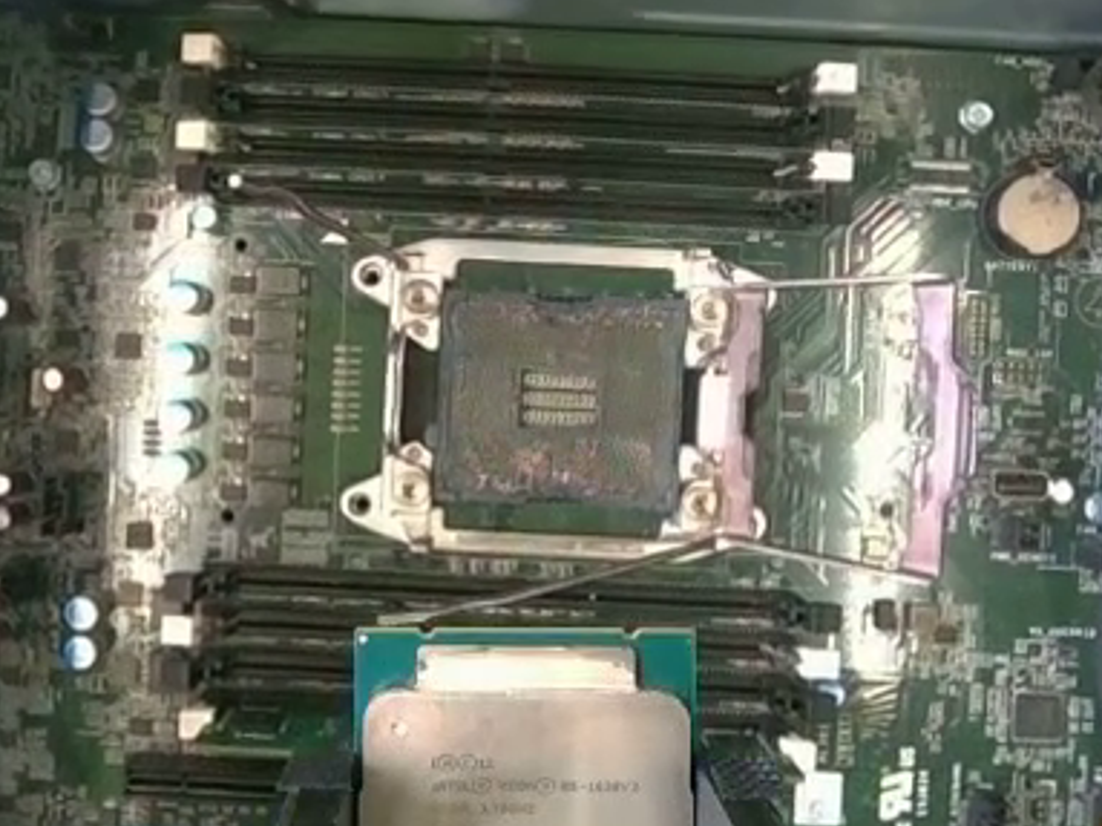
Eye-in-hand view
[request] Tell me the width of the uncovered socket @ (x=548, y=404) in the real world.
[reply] ~87mm.
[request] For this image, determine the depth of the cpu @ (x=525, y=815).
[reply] ~144mm.
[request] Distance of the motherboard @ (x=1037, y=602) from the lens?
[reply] ~279mm.
